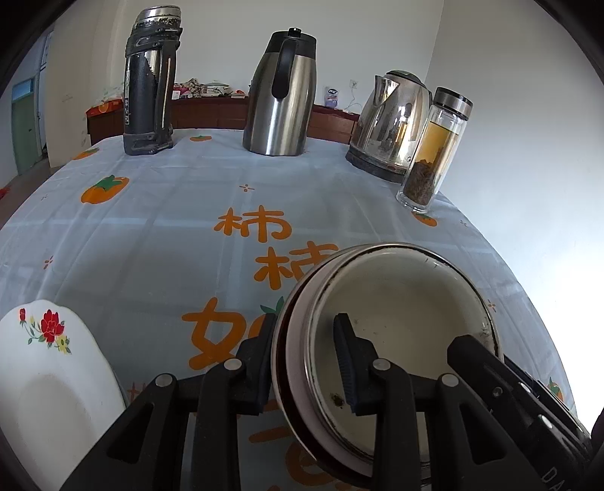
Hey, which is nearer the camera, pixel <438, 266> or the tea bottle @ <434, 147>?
Pixel <438, 266>
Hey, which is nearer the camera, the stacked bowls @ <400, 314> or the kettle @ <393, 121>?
The stacked bowls
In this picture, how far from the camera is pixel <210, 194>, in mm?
268 millimetres
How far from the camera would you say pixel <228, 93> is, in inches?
67.0 inches
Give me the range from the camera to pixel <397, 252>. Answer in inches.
4.7 inches
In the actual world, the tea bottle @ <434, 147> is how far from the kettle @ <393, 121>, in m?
0.146 metres
